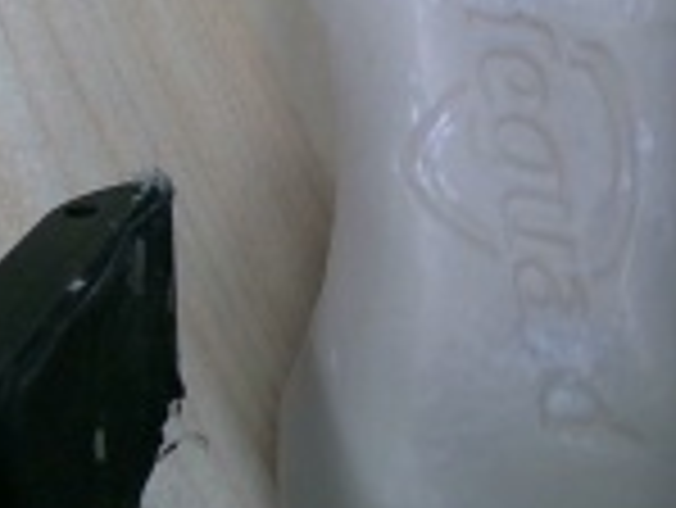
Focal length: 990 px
The white soap bar at column 528, row 188 is at a depth of 9 cm.
From the viewpoint of this photo, point column 542, row 70 is 9 cm away.
Point column 619, row 70 lies at roughly 9 cm from the camera.
From the viewpoint of this photo, point column 451, row 487 is 10 cm away.
Point column 564, row 265 lies at roughly 9 cm from the camera.
Point column 542, row 206 is at a depth of 9 cm.
